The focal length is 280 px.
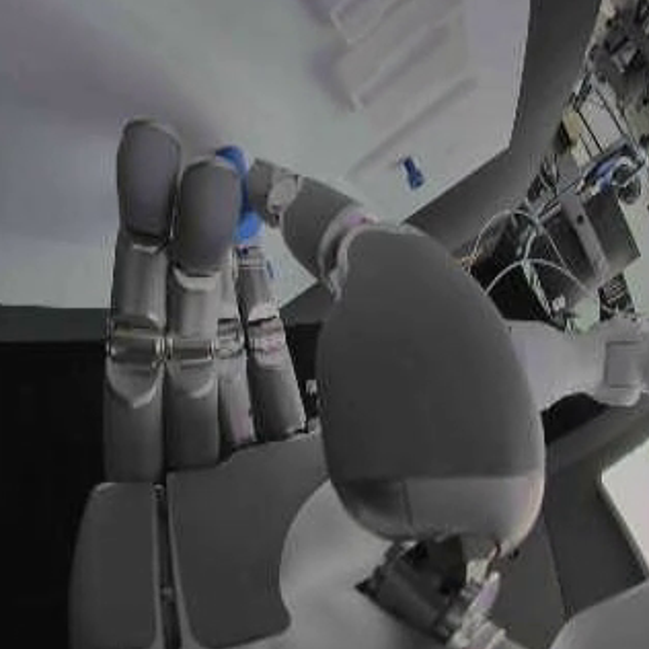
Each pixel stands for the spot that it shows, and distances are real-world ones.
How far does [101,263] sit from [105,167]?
0.292ft

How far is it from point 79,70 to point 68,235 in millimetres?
98

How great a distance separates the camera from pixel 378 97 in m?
0.141

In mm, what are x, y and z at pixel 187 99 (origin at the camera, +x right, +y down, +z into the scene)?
(-62, -80, 97)

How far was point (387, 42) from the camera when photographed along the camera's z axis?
0.345 ft

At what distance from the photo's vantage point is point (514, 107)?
196mm

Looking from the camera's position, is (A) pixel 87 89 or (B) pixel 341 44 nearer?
(A) pixel 87 89

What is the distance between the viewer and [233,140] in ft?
0.425

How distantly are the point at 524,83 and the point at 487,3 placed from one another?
0.118m

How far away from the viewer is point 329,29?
94 mm

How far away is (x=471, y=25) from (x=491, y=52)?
3.7 cm

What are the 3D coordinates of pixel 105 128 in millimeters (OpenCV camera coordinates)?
(-97, -67, 84)

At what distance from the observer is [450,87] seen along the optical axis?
151 mm

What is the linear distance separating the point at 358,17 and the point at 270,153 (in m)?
0.082

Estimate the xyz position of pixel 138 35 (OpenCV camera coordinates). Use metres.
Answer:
(-0.069, -0.084, 0.063)

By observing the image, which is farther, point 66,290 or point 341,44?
point 66,290

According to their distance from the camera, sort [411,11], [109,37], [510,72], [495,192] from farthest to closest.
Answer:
1. [495,192]
2. [510,72]
3. [411,11]
4. [109,37]

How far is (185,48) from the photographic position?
77mm

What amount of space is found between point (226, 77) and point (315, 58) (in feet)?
0.142

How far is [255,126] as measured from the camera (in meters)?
0.128

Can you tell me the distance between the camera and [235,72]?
0.096 m

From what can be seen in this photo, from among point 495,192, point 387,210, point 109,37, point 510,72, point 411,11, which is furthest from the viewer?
point 495,192

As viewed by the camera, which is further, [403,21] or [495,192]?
[495,192]
